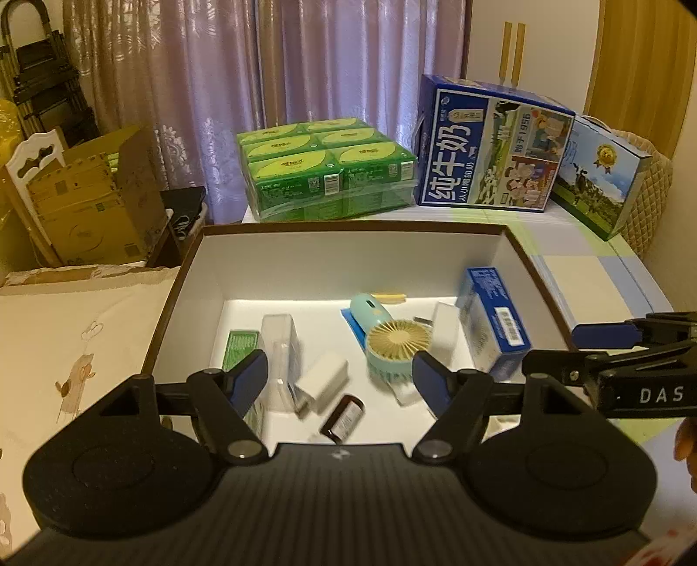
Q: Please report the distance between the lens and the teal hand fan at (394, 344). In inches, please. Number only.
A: 11.4
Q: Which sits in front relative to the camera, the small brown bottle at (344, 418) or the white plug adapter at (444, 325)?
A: small brown bottle
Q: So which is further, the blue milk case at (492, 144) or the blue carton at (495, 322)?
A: blue milk case
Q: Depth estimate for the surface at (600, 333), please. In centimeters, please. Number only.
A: 16.1
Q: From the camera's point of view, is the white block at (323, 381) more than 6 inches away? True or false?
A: True
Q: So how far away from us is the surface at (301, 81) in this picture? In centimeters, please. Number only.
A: 121.6
